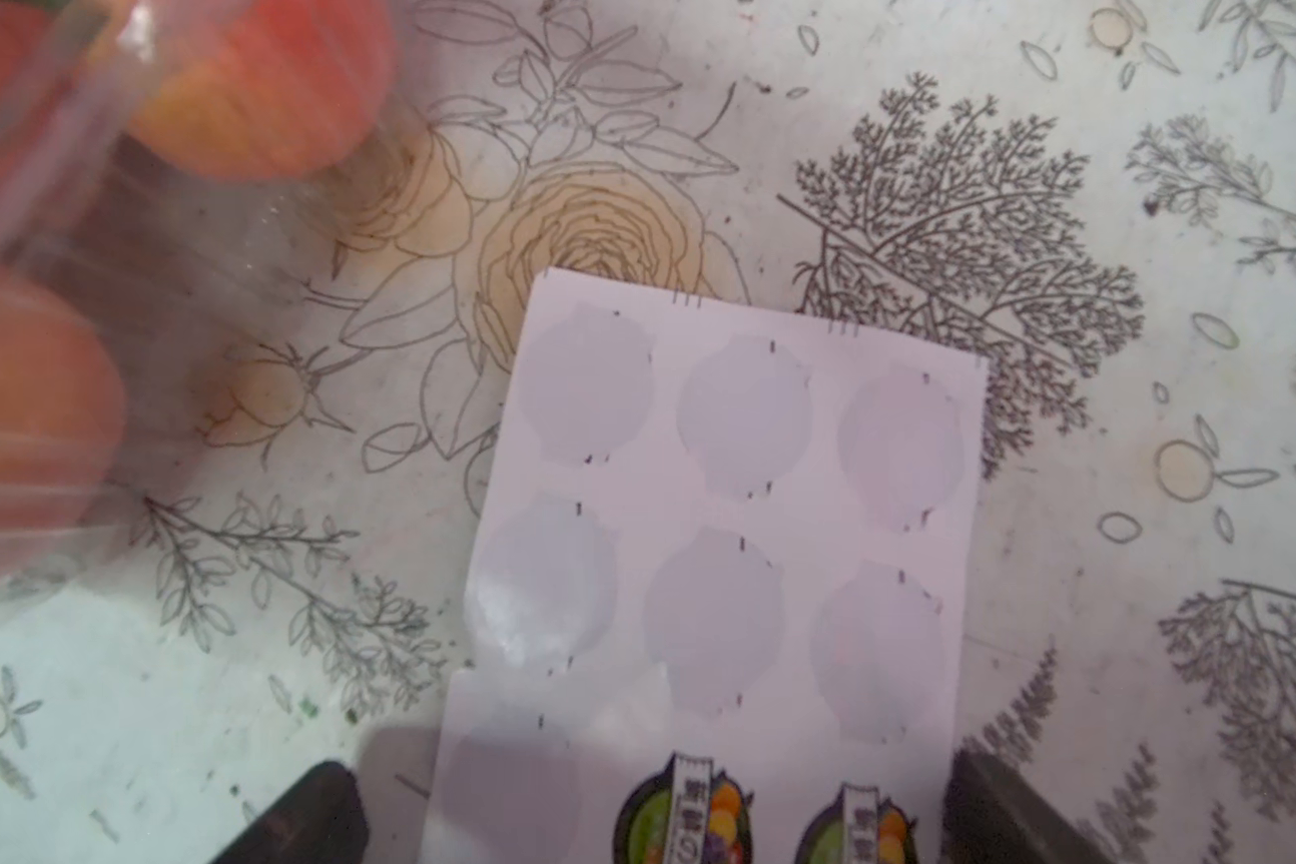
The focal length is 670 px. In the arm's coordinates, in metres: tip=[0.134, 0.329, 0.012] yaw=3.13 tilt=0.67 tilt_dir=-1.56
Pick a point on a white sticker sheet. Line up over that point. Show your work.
White sticker sheet: pixel (743, 508)
Going straight down, the gripper lands at: (657, 795)
Error right in the picture ~ 0.014 m
Error up in the picture ~ 0.039 m
Picture right, in the arm's axes = (cos(yaw), sin(yaw)) = (cos(3.13), sin(3.13)) = (-1.000, 0.012)
Picture up, in the arm's axes = (-sin(yaw), cos(yaw)) = (-0.012, -1.000)
Move = error right * picture right + error up * picture up = 0.014 * (-1.000, 0.012) + 0.039 * (-0.012, -1.000) = (-0.014, -0.039) m
New position = tip + move = (0.134, 0.329) + (-0.014, -0.039) = (0.120, 0.290) m
Distance to move = sqrt((-0.014)**2 + (-0.039)**2) = 0.041 m
Lined up already (within 0.02 m)? 0.041 >= 0.02, so no
